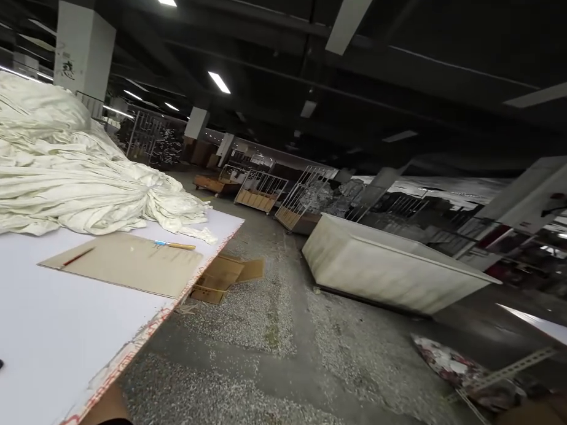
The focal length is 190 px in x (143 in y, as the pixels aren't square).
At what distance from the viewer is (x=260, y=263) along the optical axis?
4.234 ft

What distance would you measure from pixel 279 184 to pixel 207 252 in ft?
13.801

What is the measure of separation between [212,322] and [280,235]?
6.851 feet

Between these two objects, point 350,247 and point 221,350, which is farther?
point 350,247

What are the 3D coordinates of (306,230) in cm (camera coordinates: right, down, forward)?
(40.0, 45.9, 377.2)

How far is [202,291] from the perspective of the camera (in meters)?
1.222

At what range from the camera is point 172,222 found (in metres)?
0.711

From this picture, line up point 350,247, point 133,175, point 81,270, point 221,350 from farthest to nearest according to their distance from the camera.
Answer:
1. point 350,247
2. point 221,350
3. point 133,175
4. point 81,270

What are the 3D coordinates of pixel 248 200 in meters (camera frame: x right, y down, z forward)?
(-0.722, -0.334, 3.914)

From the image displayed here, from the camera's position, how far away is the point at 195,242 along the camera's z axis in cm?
64.3

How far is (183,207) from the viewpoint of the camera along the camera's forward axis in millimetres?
764

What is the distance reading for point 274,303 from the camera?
1536mm

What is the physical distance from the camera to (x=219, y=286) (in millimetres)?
1209

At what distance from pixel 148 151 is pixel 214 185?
1860 millimetres

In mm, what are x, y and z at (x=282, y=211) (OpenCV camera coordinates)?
(-36, -17, 3962)

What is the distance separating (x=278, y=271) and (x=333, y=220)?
921mm

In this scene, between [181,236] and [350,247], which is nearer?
[181,236]

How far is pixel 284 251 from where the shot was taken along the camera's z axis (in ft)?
8.624

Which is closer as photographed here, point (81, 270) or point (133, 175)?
point (81, 270)

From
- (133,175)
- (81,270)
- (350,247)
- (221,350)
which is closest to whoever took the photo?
(81,270)

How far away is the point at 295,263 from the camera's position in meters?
2.449

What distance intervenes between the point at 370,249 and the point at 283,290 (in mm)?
881

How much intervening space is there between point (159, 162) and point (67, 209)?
5113mm
